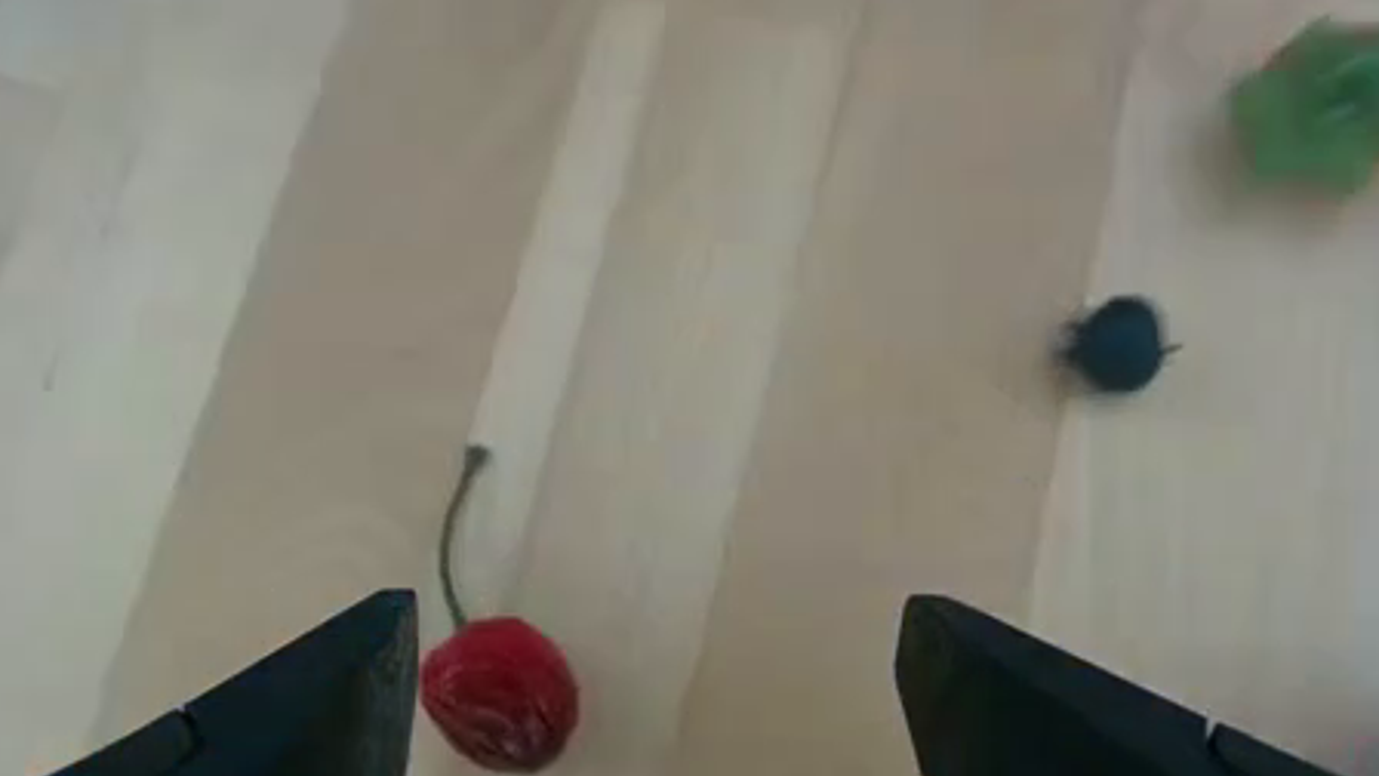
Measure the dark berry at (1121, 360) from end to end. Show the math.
Real size ≈ 1.5 cm
Opposite edges: (1094, 309), (1137, 390)
Size in the image = √((1137 - 1094)² + (390 - 309)²) = 92 px
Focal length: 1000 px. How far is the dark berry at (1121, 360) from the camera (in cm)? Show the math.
Depth = focal length · real size / size in the image = 1000 · 1.5 / 92 = 16.3 cm
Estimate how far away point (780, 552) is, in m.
0.161
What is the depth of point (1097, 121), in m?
0.173
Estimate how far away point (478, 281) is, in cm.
17.5
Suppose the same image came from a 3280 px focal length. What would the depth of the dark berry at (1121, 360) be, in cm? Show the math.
Depth = focal length · real size / size in the image = 3280 · 1.5 / 92 = 53.5 cm
